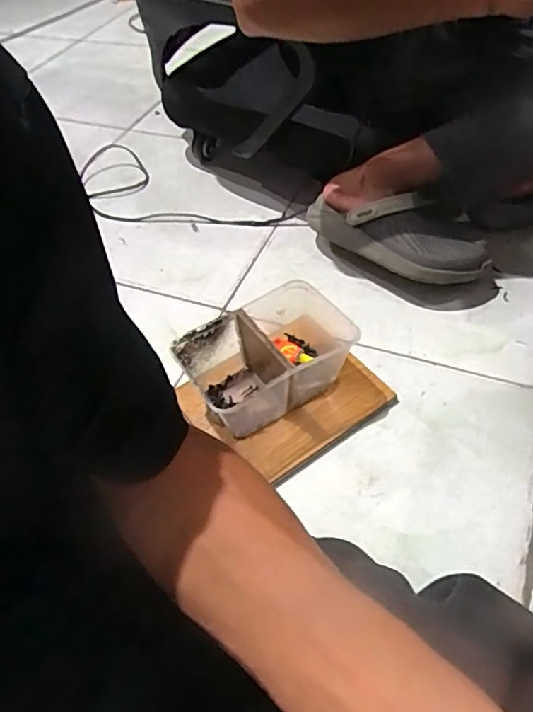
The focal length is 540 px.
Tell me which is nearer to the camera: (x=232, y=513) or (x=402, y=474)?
(x=232, y=513)

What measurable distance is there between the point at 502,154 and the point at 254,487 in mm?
616

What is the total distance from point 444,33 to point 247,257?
0.360 metres

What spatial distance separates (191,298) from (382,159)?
308mm

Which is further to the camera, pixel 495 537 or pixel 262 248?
pixel 262 248

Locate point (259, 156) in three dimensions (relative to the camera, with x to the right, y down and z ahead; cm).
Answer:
(-1.1, -33.3, 89.6)

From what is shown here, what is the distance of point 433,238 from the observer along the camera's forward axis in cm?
65.9

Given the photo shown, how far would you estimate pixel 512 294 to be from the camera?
26.90 inches

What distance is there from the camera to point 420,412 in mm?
581

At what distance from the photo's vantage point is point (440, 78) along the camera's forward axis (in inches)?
26.70

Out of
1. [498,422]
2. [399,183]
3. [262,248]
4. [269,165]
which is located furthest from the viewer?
[269,165]

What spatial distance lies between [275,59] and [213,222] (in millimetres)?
267

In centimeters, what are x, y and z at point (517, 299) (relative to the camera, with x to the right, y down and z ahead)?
(31.8, -7.1, 67.9)

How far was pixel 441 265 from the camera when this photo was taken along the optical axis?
65.0 cm

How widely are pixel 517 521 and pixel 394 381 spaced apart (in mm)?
191

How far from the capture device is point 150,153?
0.926 m

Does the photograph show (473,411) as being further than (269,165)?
No

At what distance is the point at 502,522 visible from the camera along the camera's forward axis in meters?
0.502

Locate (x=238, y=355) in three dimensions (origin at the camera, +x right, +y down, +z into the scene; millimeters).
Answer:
(-32, 0, 621)

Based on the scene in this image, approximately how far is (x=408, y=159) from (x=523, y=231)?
0.209 meters

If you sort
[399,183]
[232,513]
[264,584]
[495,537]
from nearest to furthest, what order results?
1. [264,584]
2. [232,513]
3. [495,537]
4. [399,183]

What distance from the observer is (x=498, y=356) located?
24.67 inches

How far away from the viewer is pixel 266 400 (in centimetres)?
57.8
